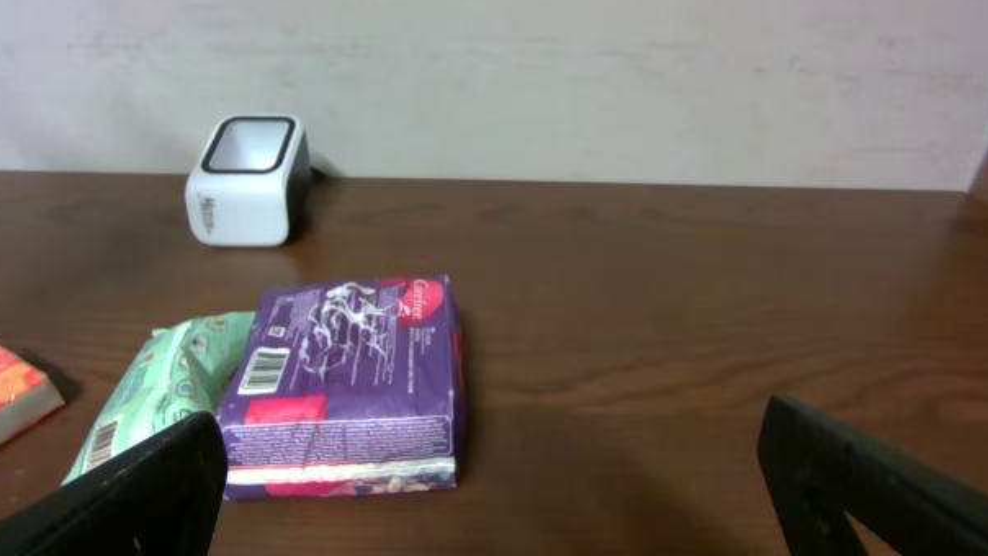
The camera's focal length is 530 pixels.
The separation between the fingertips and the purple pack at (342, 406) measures 16.8 centimeters.
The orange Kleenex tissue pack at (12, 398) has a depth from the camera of 28.4 centimeters.
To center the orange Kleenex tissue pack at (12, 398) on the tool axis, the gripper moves 25.4 centimeters to the left and 11.5 centimeters down.
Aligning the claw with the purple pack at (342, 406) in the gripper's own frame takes 6.5 centimeters to the left and 9.3 centimeters down.
